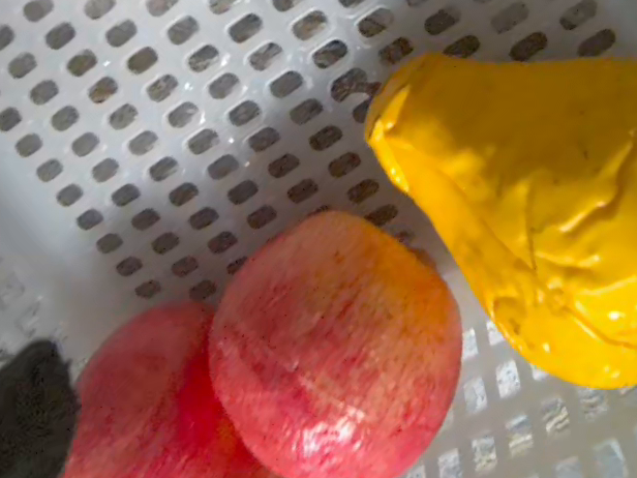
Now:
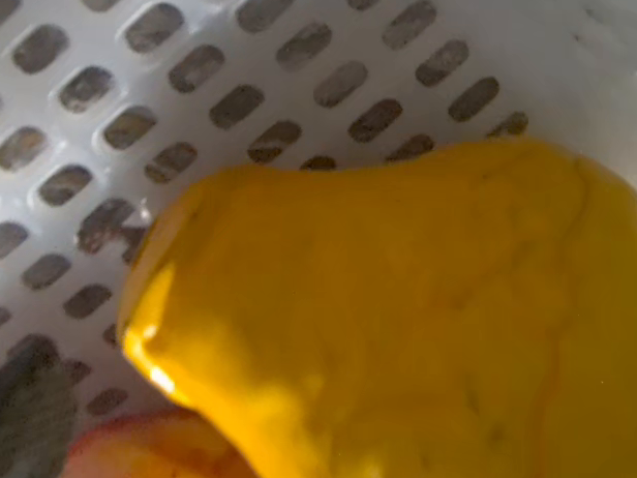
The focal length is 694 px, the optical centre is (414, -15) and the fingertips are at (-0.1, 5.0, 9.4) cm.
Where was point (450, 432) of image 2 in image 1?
[570, 171]
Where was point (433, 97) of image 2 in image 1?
[569, 37]
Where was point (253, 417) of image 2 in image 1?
[450, 169]
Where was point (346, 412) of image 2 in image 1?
[509, 162]
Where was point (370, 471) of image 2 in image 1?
[521, 188]
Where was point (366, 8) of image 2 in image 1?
out of view
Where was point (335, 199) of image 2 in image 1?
[506, 70]
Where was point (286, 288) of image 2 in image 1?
[477, 108]
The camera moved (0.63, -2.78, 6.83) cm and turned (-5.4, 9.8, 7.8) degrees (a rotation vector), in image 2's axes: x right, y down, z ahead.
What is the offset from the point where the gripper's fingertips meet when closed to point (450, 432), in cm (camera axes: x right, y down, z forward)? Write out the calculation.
In image 1: (570, 171)
Lens distortion: small
Corrected for the turn = (570, 171) rotated by (5.4, -9.8, -7.8) degrees = (466, 85)
Disparity in y = 85 - 432 = -347 px
Pixels from centre = 85 - (-15) = 100 px
Depth = (focal length × move down - pixels from centre × move ahead) / disparity = (694 × (-2.78) - 100 × 6.83) / (-347) = (-1929.32 - 683) / (-347) = -2612.32 / (-347) = 7.5 cm
Right of the camera ≈ 0.4 cm
Down from the camera ≈ 4.6 cm
From the fingertips = (right, down, depth) - fingertips = (0.4, 4.6, 7.5) - (-0.1, 5.0, 9.4) = (0.5, -0.4, -1.9) cm
If I closed now, would that point be between the fingertips? maybe
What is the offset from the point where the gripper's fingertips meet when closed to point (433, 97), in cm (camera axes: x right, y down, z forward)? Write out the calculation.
In image 1: (569, 37)
Lens distortion: small
Corrected for the turn = (569, 37) rotated by (5.4, -9.8, -7.8) degrees = (449, -42)
Disparity in y = -42 - 97 = -139 px
Pixels from centre = -42 - (-15) = -27 px
Depth = (focal length × move down - pixels from centre × move ahead) / disparity = (694 × (-2.78) - (-27) × 6.83) / (-139) = (-1929.32 - (-184.41)) / (-139) = -1744.91 / (-139) = 12.6 cm
Right of the camera = (x - centre x) × depth / focal length = (433 - 414) × 12.6 / 694 = 0.3 cm
Down from the camera = (y - centre y) × depth / focal length = (97 - (-15)) × 12.6 / 694 = 2.0 cm
From the fingertips = (right, down, depth) - fingertips = (0.3, 2.0, 12.6) - (-0.1, 5.0, 9.4) = (0.4, -3.0, 3.2) cm
If I closed now, would that point be between the fingertips? no
